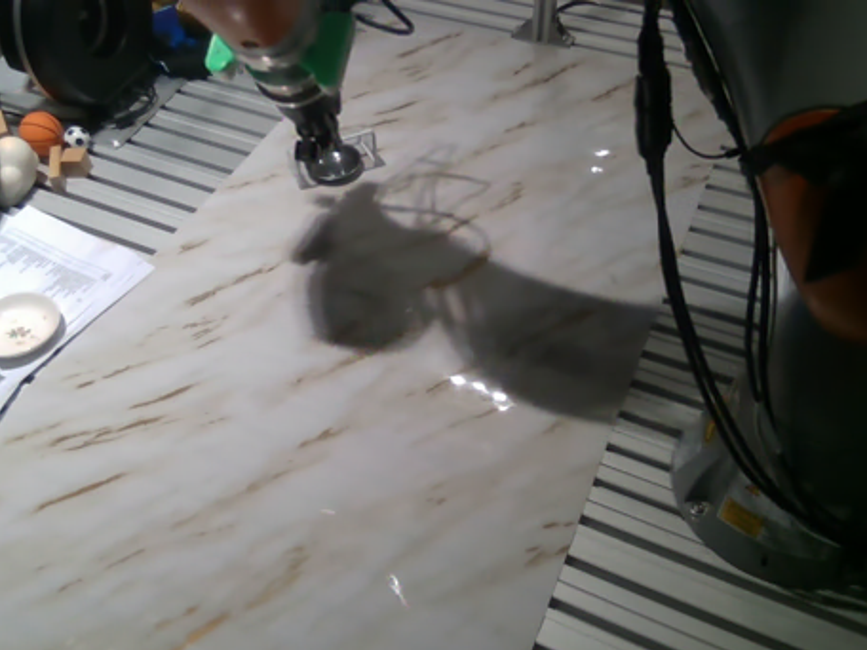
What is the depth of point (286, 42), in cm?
81.4
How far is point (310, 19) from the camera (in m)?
0.822
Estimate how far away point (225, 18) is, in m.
0.746
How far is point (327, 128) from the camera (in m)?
1.023
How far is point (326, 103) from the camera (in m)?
0.959
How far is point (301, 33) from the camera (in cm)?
81.9
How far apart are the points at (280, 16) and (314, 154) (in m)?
0.253
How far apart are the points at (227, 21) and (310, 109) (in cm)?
20.6
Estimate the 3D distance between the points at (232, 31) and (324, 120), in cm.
23.8
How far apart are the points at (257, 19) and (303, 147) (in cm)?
25.4
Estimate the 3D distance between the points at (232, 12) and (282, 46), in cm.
8.5
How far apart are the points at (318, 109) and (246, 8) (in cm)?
22.9
